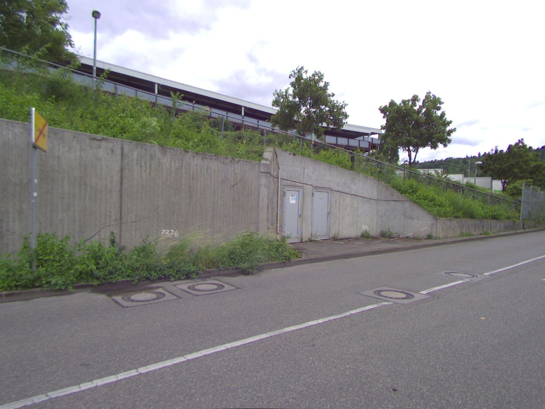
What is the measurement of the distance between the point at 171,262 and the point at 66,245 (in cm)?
214

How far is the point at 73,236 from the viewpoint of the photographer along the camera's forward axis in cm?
699

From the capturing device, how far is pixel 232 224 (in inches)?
377

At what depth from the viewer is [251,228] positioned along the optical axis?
10020 millimetres

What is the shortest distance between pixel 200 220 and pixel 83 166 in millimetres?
3084

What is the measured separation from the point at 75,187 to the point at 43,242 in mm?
1504

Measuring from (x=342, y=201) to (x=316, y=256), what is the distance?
518 cm

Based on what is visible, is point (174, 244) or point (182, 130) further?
point (182, 130)

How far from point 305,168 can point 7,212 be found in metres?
9.30

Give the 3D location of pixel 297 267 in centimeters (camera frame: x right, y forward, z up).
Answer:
(63, 868, -155)

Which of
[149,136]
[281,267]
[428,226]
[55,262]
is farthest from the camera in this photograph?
[428,226]

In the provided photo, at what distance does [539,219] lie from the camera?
29.5 metres

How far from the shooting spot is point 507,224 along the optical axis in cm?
2353

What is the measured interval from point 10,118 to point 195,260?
499 centimetres

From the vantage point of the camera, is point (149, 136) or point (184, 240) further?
point (149, 136)

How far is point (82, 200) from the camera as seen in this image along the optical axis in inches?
280

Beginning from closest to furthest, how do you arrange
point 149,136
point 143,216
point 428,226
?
point 143,216 → point 149,136 → point 428,226

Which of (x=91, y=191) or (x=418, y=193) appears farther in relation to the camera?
(x=418, y=193)

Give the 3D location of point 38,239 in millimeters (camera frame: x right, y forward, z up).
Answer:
(-4438, 6125, -634)

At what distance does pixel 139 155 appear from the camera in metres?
7.83

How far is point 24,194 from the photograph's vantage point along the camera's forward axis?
6.43 meters

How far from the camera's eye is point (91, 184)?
7.19m

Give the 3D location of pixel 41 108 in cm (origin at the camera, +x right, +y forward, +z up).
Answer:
(-571, 799, 227)
